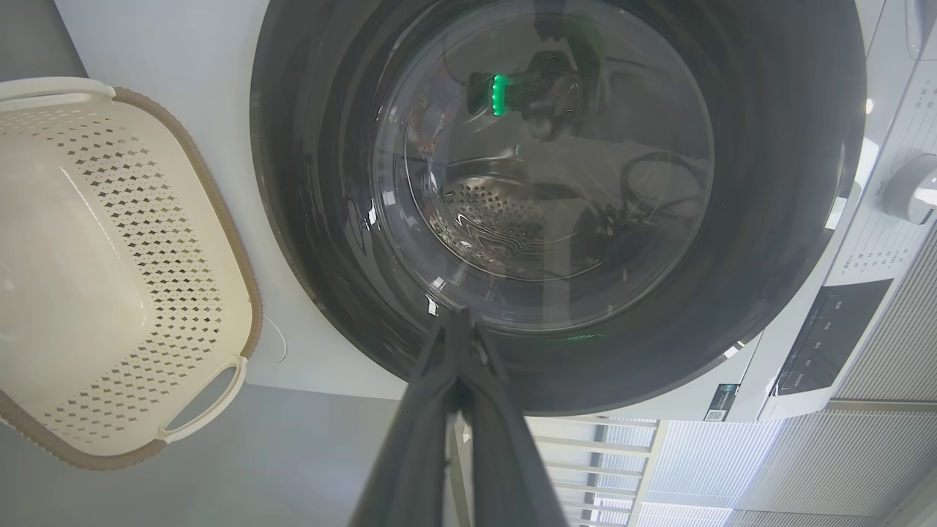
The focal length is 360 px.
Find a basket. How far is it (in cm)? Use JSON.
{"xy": [132, 297], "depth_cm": 39.9}
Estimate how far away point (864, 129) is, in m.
0.220
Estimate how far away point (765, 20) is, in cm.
21.6
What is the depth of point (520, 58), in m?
0.279
